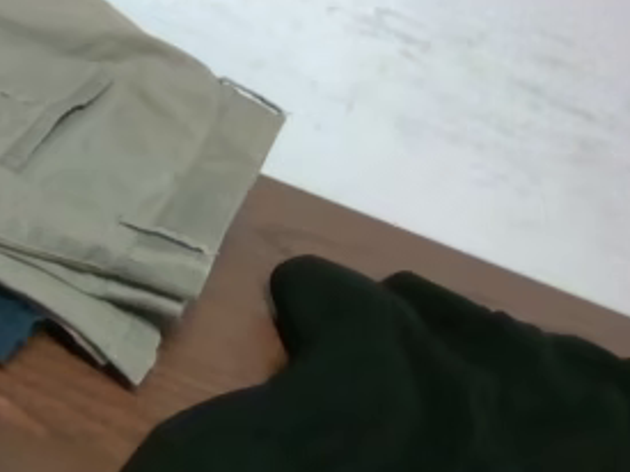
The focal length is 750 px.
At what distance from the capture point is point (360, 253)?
0.56 m

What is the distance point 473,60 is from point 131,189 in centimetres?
29.6

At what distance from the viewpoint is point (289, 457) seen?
33.8cm

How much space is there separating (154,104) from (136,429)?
20.3 cm

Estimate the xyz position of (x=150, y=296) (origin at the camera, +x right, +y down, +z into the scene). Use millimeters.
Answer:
(-75, 28, 332)

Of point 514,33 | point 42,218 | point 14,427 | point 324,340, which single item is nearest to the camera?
point 14,427

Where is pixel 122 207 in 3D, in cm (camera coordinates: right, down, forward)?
(-9.5, -1.4, 36.0)

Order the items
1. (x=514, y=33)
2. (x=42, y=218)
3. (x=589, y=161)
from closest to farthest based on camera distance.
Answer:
(x=42, y=218) → (x=514, y=33) → (x=589, y=161)

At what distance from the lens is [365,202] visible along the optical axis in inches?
24.34

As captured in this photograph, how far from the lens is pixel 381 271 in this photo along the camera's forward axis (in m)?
0.55

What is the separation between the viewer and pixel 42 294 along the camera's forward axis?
0.30 meters

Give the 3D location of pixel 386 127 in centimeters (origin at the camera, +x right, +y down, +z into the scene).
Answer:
(5.0, -8.2, 58.8)

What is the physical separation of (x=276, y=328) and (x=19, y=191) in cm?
17.4

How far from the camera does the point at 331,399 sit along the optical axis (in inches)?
14.82

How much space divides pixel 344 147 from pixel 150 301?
0.973ft

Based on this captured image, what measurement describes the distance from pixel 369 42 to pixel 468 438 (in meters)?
0.29

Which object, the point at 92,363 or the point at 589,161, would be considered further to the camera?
the point at 589,161

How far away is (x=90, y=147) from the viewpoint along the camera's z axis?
15.21 inches

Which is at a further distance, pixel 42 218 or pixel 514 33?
pixel 514 33

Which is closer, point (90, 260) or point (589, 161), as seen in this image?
point (90, 260)

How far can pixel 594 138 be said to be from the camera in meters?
0.60

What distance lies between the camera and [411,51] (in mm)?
562

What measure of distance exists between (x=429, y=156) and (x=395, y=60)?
3.20 inches
